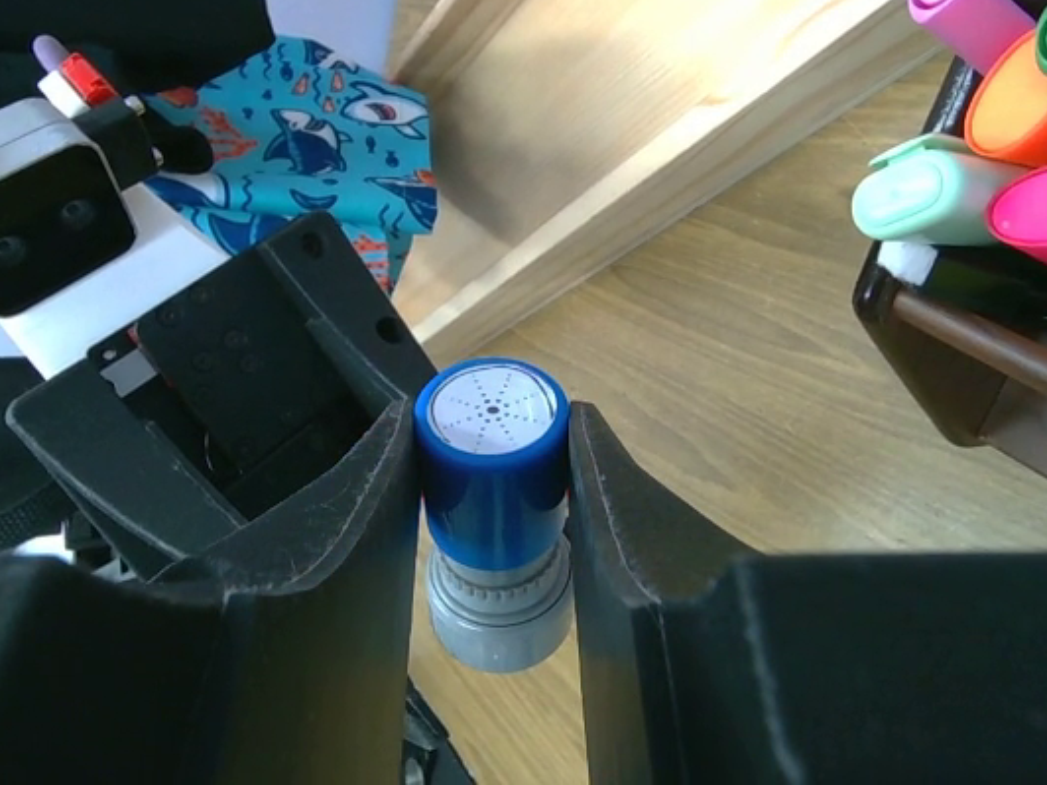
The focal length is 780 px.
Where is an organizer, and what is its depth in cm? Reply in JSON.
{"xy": [977, 390], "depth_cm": 23.6}
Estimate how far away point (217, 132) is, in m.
0.462
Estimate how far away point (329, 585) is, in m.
0.068
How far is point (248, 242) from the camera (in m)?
0.421
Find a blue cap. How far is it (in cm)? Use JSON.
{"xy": [491, 416], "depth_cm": 13.1}
